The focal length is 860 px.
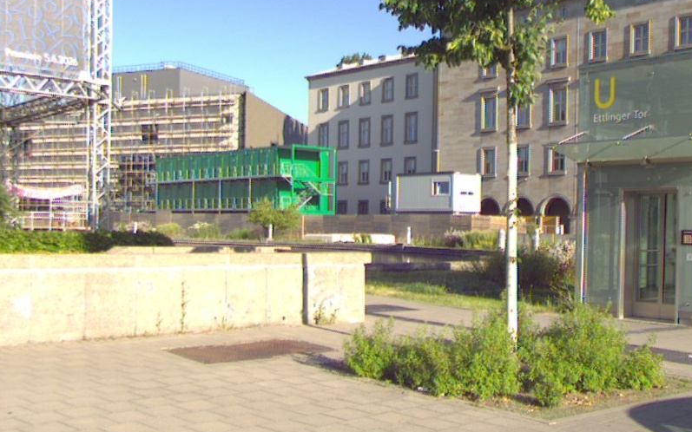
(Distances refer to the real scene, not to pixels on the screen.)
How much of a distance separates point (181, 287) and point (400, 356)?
138 inches

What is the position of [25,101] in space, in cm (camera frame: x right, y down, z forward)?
(-719, -248, 1954)

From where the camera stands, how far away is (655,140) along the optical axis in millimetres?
13787

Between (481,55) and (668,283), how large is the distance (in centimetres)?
848

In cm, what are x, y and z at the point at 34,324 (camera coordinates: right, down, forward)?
(-328, 111, 910)

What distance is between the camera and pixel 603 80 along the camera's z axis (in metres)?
15.0

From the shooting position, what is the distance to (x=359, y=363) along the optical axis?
7.84 metres

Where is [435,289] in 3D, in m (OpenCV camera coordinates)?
(1.88, 1.48, 17.88)

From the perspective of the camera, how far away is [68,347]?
28.7 feet

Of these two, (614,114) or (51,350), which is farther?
(614,114)

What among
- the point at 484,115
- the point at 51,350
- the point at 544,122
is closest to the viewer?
the point at 51,350

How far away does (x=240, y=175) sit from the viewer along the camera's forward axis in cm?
7933

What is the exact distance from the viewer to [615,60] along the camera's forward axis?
48.7 feet

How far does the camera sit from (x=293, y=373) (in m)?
7.76

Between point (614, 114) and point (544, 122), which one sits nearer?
point (614, 114)

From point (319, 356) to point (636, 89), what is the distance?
8.41 metres

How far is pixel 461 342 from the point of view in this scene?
731cm

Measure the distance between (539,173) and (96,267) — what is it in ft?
209

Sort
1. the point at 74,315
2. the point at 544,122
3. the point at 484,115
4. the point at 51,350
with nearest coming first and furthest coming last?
the point at 51,350, the point at 74,315, the point at 544,122, the point at 484,115

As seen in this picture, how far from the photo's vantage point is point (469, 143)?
75970mm

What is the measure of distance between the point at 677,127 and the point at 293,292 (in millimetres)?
6976

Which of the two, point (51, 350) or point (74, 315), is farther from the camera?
point (74, 315)

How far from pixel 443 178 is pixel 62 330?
2172 inches
